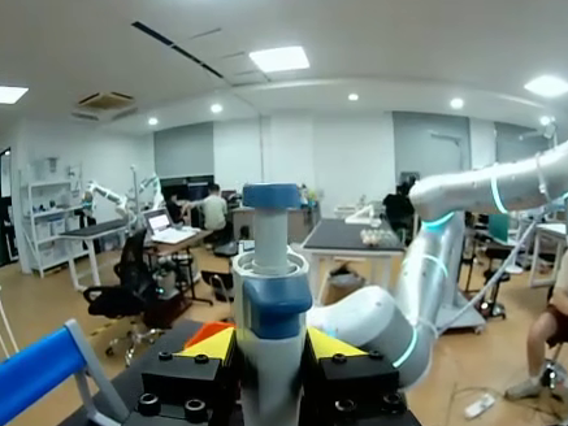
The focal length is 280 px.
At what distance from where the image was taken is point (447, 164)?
477.2 centimetres

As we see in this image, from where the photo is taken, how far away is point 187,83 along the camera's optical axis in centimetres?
338.6

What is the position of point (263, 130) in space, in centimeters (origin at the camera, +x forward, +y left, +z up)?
(531.2, 39.8, 164.3)

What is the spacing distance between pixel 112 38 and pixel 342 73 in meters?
2.830

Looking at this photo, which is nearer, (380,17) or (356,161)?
(380,17)

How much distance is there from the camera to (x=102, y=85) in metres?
2.672

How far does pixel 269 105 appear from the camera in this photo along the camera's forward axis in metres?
4.686

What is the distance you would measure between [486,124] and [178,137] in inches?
264.16

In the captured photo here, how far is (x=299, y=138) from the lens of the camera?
5139 mm

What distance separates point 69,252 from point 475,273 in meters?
5.289

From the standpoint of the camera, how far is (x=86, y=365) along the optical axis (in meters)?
0.300

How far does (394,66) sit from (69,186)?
5398 millimetres

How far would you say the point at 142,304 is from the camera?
1513mm

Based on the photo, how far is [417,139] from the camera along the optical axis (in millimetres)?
4834

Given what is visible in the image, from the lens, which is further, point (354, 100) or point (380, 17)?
point (354, 100)

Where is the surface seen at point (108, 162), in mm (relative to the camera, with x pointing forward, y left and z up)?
(4688, 3501, 1059)

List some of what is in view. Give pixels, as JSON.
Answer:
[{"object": "pipette", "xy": [268, 318]}]

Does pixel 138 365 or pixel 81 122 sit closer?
pixel 138 365
